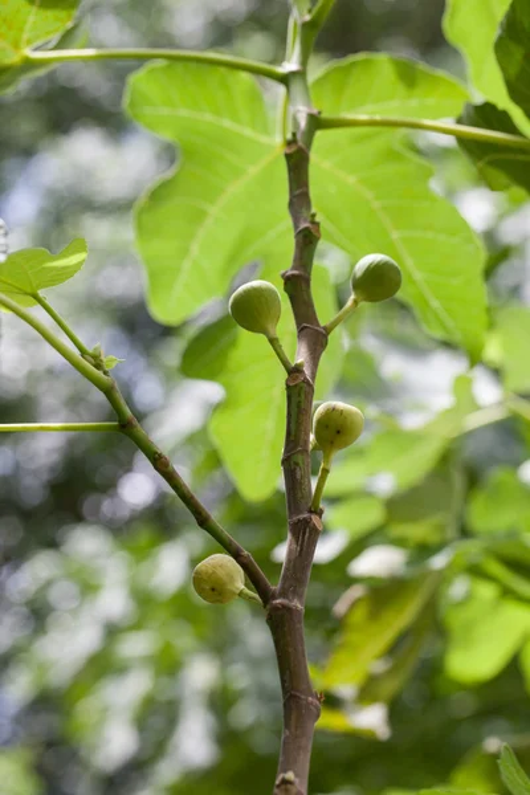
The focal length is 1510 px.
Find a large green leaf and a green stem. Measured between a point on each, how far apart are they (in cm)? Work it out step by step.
Large green leaf: at (398, 194), depth ≈ 81.7 cm
Green stem: at (158, 53), depth ≈ 75.0 cm
Difference in the image plane ≈ 13.9 cm
Depth difference = 81.7 − 75.0 = 6.7 cm
Straight-line distance = √(difference in the image plane² + depth difference²) = √(13.9² + 6.7²) = 15.4 cm
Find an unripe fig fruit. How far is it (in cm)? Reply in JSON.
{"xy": [256, 308], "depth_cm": 58.5}
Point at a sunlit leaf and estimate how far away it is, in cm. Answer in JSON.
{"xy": [264, 398], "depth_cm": 82.0}
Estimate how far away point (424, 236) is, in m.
0.812
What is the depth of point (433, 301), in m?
0.828
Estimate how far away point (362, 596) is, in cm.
97.1
